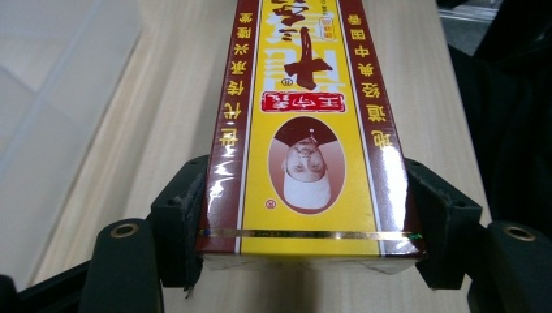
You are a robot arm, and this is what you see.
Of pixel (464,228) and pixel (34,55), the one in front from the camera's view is pixel (464,228).
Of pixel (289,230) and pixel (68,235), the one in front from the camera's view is pixel (289,230).
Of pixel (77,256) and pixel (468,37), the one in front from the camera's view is pixel (77,256).
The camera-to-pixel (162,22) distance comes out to 21.0 cm.
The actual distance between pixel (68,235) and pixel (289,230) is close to 12.9 cm.
